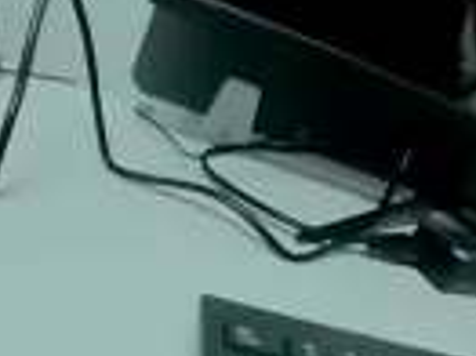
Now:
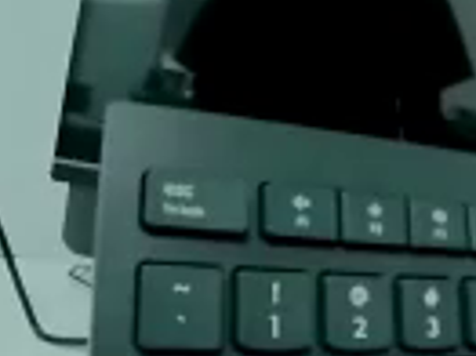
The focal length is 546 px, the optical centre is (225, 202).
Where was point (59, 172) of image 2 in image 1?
out of view
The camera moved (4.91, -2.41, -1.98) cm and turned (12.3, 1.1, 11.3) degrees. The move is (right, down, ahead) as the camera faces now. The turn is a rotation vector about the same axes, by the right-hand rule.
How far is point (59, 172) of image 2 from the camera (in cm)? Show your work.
In image 1: out of view, so can't triangulate
Depth ≈ 38.2 cm
